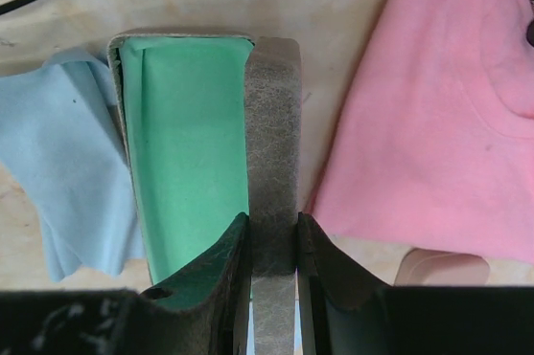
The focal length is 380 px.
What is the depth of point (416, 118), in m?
0.219
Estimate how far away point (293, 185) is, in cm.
12.3
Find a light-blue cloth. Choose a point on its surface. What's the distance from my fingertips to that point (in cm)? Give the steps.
Where the fingertips would meet: at (278, 221), depth ≈ 14.9 cm
Light-blue cloth: at (48, 126), depth ≈ 17.1 cm
Ahead = object depth - fingertip depth = 17.1 - 14.9 = 2.2 cm
Right of the fingertips ≈ -10.6 cm
Down from the fingertips ≈ -4.0 cm
Straight-line distance = √(ahead² + right² + down²) = √(2.2² + (-10.6)² + (-4.0)²) = 11.5 cm
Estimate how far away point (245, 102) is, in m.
0.108
